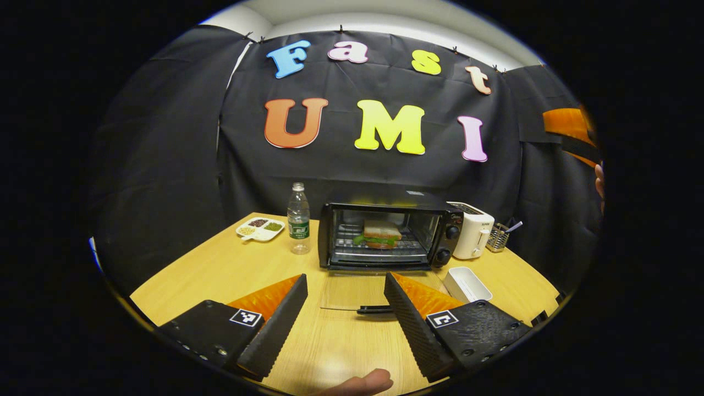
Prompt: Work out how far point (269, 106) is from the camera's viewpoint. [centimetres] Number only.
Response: 69.4

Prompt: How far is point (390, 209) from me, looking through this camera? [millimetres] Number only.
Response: 357

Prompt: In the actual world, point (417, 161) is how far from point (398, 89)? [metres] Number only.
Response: 0.457

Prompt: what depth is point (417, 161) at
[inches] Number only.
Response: 31.1

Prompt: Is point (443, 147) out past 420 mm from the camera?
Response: yes

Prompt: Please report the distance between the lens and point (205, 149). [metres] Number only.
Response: 0.603

